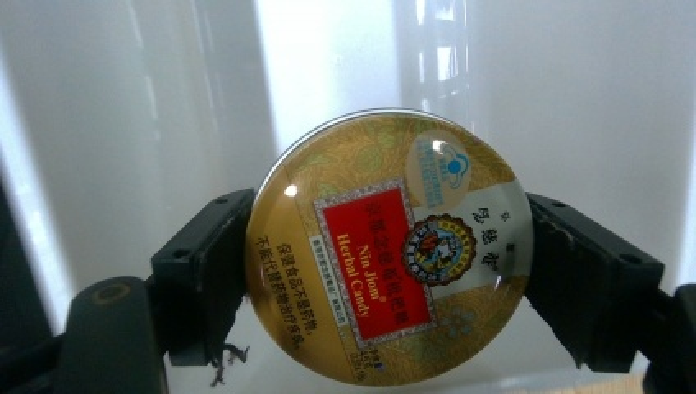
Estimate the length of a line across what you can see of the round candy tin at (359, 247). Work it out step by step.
Actual span: about 6.3 cm
Endpoints: (247, 247), (532, 247)
Span in pixels = 532 - 247 = 285 px
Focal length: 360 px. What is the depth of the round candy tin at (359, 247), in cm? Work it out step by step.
Depth = focal length * actual span / span in pixels = 360 * 6.3 / 285 = 8.0 cm
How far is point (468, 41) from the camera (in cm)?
21.1
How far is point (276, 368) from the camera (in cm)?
24.7
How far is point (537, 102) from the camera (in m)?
0.22
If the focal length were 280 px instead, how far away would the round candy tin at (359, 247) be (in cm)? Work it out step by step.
Depth = focal length * actual span / span in pixels = 280 * 6.3 / 285 = 6.2 cm
